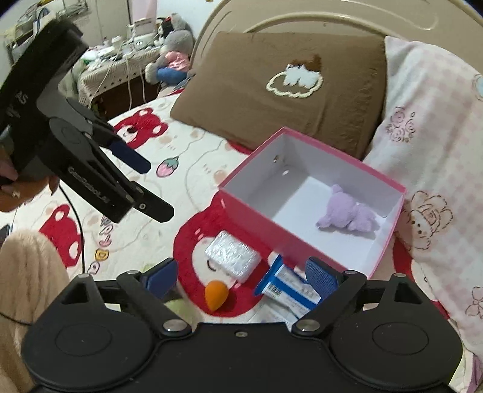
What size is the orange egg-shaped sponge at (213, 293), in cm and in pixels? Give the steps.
Physical span: about 4.1 cm
Edges: (205, 285), (223, 303)
Apparent span = sqrt((223 - 205)^2 + (303 - 285)^2) = 25 px
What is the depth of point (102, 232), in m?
0.445
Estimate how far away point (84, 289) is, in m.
0.071
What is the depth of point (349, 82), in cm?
35.0
